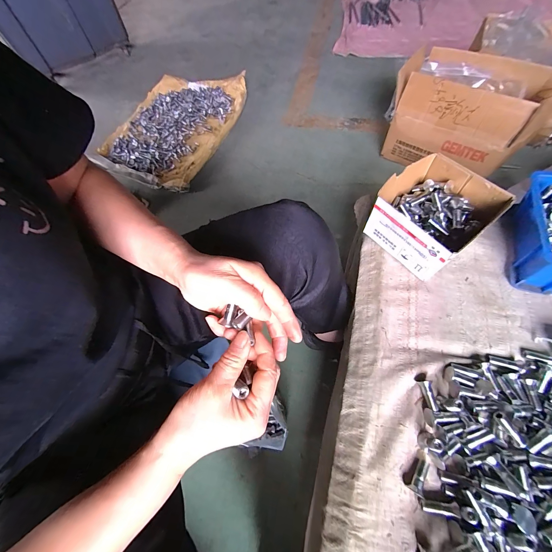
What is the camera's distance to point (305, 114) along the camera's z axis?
3.984 feet

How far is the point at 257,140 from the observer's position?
44.44 inches

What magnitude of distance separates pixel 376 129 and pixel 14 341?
1.297m

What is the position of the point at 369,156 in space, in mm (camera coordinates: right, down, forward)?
(371, -473, 1013)

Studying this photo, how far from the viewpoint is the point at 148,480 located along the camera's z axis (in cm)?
18.8

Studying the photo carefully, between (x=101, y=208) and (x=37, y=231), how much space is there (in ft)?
0.355

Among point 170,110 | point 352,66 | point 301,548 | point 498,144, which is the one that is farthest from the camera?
point 352,66

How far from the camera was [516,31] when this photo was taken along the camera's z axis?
2.581 feet

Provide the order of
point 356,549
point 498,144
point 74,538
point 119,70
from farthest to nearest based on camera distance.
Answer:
point 119,70 > point 498,144 > point 356,549 > point 74,538

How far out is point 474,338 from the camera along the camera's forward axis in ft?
1.153

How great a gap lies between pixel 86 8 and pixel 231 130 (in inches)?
47.19

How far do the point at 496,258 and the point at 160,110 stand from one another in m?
1.462

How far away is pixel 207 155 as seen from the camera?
104.4 cm

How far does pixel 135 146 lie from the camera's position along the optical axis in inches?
43.32

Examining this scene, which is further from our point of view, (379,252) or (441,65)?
(441,65)

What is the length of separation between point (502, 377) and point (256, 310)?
33.1 centimetres

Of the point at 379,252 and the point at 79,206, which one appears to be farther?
the point at 379,252

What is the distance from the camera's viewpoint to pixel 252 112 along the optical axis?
4.035ft

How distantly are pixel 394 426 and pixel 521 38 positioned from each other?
1208 mm

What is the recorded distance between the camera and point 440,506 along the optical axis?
0.877ft

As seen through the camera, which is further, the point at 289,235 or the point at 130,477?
the point at 289,235

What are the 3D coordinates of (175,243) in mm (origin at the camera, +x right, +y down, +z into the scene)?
(-97, -31, 246)

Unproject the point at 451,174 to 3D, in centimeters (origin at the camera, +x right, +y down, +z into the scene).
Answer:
(27.9, -16.2, 40.5)
